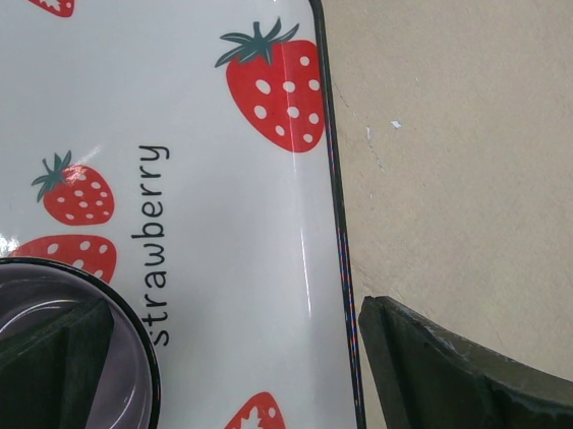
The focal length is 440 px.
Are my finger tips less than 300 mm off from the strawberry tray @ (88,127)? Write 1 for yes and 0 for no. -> 1
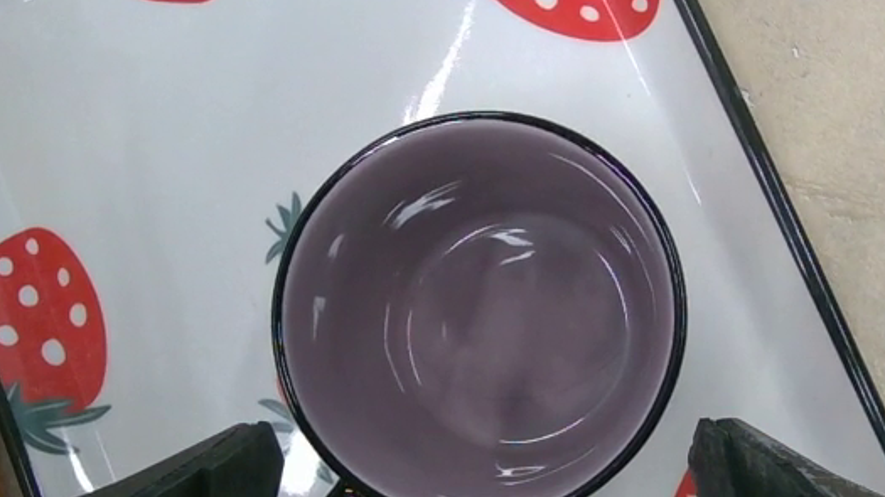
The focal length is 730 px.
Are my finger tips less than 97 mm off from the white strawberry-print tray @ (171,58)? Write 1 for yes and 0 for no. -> 0
